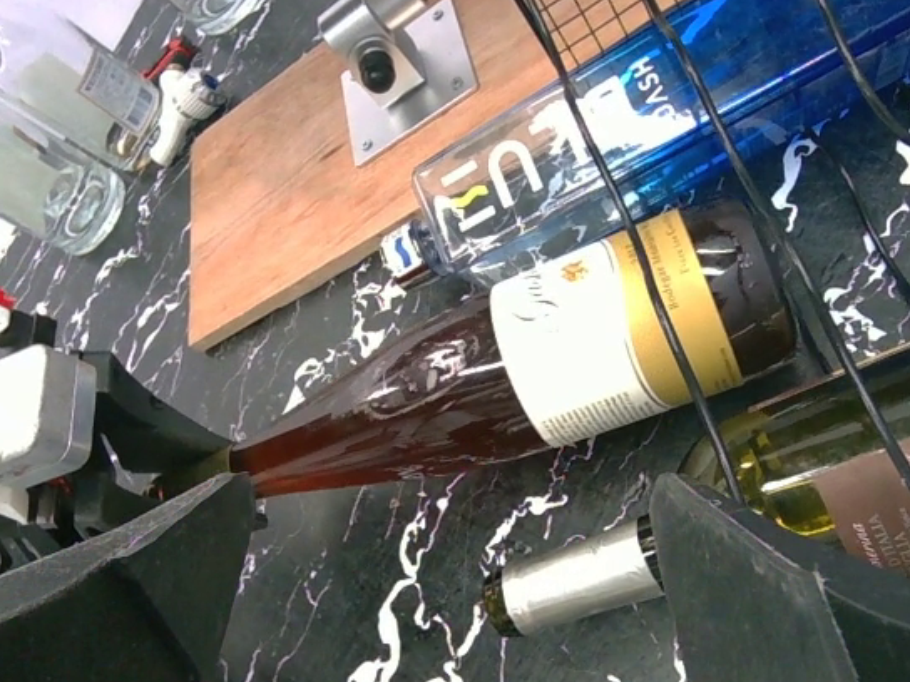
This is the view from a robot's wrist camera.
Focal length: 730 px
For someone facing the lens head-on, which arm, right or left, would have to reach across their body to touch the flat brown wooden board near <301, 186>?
Left
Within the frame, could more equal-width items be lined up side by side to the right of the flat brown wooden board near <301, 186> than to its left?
Yes
